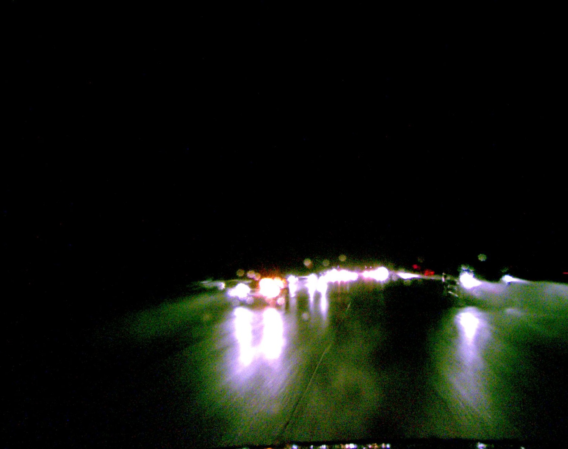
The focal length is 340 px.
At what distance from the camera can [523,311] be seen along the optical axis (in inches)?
396

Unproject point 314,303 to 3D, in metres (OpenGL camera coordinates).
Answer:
(1.54, -4.05, -17.25)

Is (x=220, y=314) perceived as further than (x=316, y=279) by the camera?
No

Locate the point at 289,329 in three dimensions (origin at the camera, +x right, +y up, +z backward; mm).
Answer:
(128, -3062, -9777)

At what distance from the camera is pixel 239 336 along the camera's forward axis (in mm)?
9297

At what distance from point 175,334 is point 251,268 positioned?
2165 inches

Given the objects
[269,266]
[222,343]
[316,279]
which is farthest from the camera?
[269,266]

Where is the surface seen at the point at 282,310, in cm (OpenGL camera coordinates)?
(-11, -374, -1464)

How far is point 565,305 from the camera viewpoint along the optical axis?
33.8 feet

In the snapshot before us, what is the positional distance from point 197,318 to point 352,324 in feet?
21.6

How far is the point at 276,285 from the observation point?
1851 cm

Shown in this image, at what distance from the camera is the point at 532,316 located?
29.2 ft

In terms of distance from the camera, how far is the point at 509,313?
985cm

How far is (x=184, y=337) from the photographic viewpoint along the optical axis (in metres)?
9.69

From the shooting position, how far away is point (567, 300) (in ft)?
34.0

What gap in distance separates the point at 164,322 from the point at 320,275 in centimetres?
3355

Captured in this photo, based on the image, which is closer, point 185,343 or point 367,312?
point 185,343

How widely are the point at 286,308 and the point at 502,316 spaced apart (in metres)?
9.06

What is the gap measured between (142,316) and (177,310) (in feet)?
5.92

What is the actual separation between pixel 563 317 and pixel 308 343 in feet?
26.2

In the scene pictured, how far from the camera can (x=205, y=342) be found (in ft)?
28.7

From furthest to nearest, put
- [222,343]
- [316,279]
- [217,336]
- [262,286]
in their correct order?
[316,279]
[262,286]
[217,336]
[222,343]
